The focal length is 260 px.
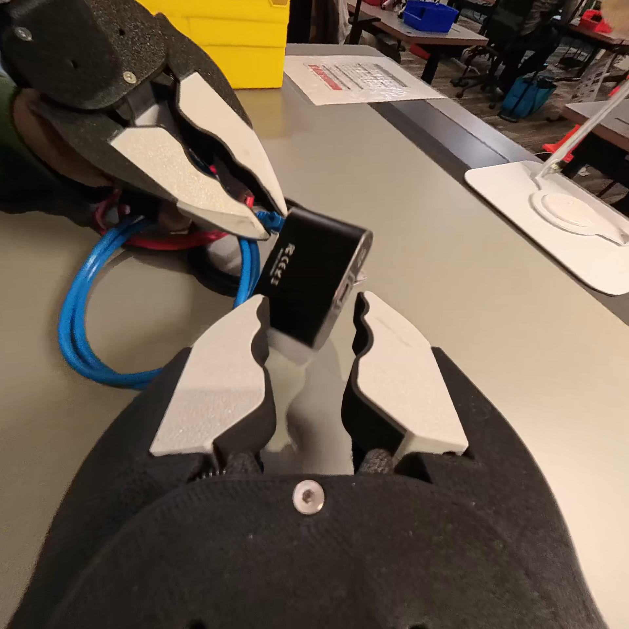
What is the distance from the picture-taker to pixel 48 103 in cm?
12.9

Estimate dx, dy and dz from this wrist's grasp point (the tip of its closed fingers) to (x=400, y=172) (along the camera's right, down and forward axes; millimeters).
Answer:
(115, -179, 205)

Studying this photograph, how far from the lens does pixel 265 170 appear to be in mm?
167

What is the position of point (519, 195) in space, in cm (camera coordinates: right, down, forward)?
(26.8, -15.5, 34.5)

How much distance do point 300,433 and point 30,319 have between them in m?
0.203

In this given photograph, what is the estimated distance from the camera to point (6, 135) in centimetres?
17.7

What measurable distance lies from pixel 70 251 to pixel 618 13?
595mm

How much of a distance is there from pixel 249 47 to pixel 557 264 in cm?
49.8

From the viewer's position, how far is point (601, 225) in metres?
0.322

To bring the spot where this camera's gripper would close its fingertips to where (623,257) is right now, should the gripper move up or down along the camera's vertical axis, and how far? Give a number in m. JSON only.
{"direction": "up", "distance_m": 0.056}

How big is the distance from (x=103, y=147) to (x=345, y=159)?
0.289m

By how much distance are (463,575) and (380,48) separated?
2.688 metres

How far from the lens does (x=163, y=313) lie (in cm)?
19.9

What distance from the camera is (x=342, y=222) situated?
149 mm

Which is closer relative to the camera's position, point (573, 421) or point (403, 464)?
point (403, 464)

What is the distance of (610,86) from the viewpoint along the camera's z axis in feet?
11.789

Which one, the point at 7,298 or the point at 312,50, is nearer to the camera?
the point at 7,298

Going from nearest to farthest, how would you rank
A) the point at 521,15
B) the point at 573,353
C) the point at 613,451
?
the point at 613,451, the point at 573,353, the point at 521,15

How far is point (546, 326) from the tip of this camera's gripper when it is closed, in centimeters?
23.0

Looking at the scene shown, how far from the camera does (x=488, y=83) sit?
3.229m

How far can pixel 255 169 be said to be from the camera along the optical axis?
16.3cm

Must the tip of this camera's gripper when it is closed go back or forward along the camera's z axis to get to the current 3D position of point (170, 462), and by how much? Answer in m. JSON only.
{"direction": "back", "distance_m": 0.085}

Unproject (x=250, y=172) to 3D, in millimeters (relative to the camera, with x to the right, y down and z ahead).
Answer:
(-40, -87, 162)

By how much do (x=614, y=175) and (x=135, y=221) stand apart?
1.809 meters

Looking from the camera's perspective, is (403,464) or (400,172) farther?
(400,172)

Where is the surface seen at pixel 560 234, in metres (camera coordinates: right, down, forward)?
(0.288, -0.094, 0.309)

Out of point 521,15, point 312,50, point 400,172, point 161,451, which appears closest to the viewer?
point 161,451
